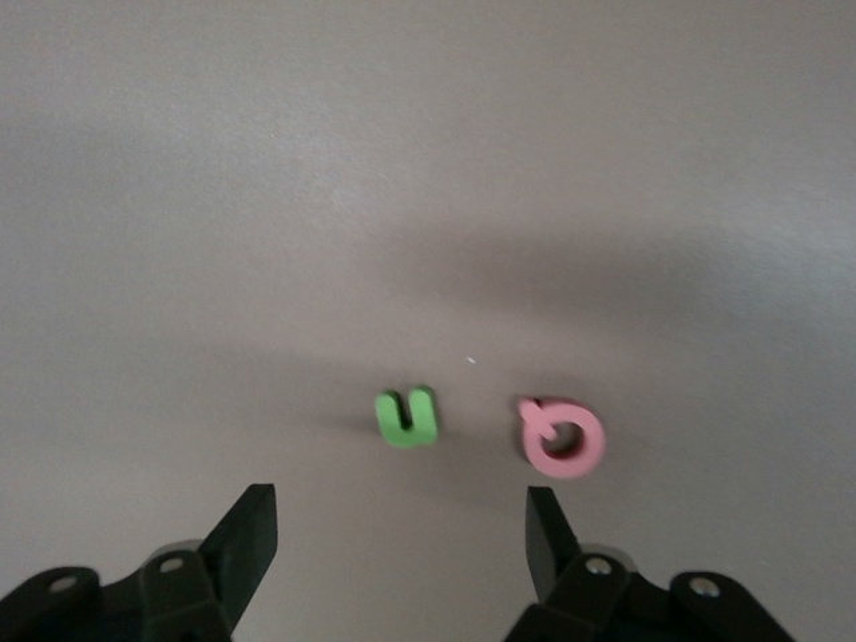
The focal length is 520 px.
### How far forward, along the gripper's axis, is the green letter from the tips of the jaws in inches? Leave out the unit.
2.2

